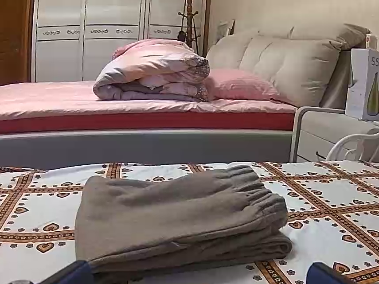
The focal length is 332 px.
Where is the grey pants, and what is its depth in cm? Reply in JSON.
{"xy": [180, 216], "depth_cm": 46.8}
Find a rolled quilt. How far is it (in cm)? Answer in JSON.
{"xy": [156, 72], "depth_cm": 145.0}
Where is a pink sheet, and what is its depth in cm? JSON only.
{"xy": [76, 103], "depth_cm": 137.5}
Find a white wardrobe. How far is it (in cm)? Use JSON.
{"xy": [120, 14], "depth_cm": 355.3}
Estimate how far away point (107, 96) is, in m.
1.442
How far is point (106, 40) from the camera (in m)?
3.619
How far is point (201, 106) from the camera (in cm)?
144.1
